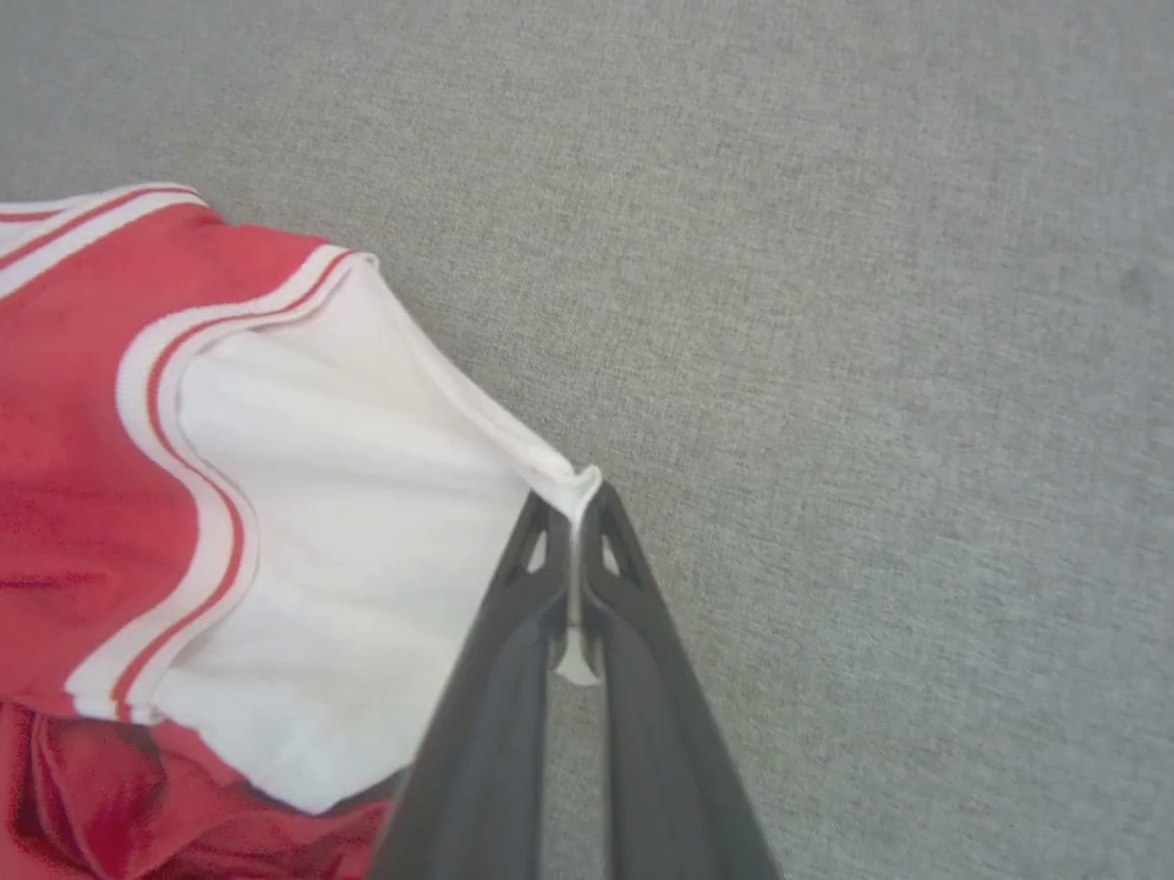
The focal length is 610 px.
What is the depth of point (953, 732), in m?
0.143
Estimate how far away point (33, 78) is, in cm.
23.3
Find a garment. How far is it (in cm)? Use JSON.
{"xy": [171, 480], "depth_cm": 15.4}
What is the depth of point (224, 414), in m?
0.148
